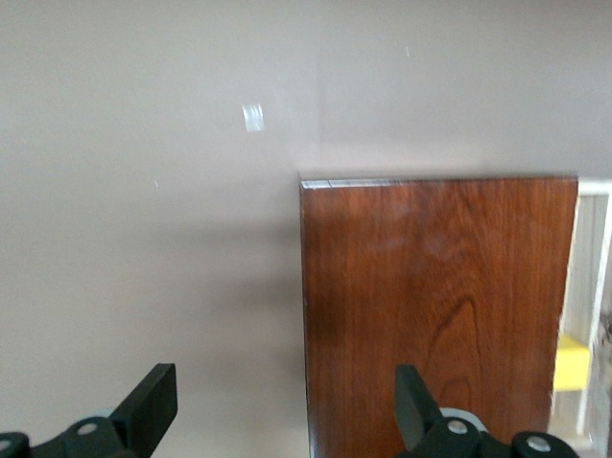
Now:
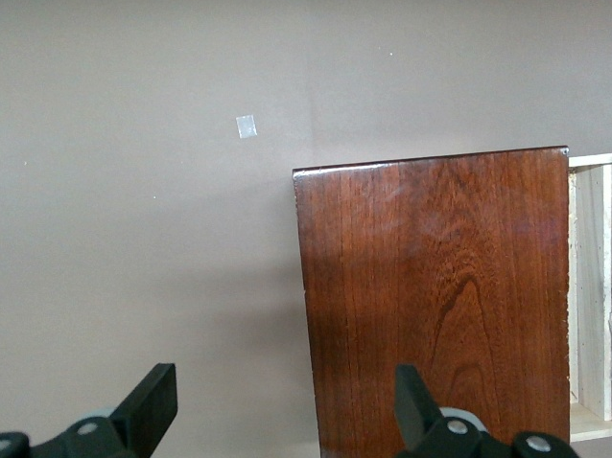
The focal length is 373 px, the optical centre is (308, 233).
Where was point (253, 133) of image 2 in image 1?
[260, 126]
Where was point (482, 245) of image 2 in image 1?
[483, 269]
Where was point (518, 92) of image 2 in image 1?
[532, 101]
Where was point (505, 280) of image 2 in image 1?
[501, 303]
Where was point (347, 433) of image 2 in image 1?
[337, 436]
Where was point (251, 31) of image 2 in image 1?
[264, 17]
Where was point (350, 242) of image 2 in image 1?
[354, 258]
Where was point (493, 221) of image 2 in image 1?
[497, 246]
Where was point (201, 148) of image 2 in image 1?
[206, 138]
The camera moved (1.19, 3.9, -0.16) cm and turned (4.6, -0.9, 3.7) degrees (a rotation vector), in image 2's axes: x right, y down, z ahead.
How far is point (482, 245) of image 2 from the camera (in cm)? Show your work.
In image 1: (483, 269)
Lens distortion: small
With the camera's turn undone = (483, 269) rotated by (-4.6, 0.9, -3.7) degrees = (495, 288)
Disparity in y = 288 - 245 = 43 px
Pixels from centre = 288 - 233 = 55 px
Depth = (focal length * move down - pixels from centre * move ahead) / disparity = (373 * 3.9 - 55 * (-0.16)) / 43 = (1454.7 - (-8.8)) / 43 = 1463.5 / 43 = 34.0 cm
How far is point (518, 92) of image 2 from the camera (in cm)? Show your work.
In image 1: (532, 101)
Lens distortion: small
With the camera's turn undone = (532, 101) rotated by (-4.6, 0.9, -3.7) degrees = (526, 119)
Disparity in y = 119 - 92 = 27 px
Pixels from centre = 119 - 233 = -114 px
Depth = (focal length * move down - pixels from centre * move ahead) / disparity = (373 * 3.9 - (-114) * (-0.16)) / 27 = (1454.7 - 18.24) / 27 = 1436.46 / 27 = 53.2 cm
